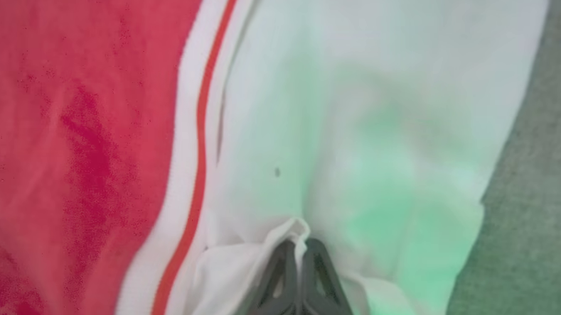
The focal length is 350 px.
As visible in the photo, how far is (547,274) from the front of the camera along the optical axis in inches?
3.48

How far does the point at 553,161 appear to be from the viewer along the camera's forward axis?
8.7 cm

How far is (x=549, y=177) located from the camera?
87 mm

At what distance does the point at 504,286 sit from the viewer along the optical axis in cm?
9.1

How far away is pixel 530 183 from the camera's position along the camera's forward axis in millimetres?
89

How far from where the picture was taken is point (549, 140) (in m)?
0.087

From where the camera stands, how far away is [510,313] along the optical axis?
9.1 centimetres

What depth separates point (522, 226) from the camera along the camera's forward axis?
0.090m
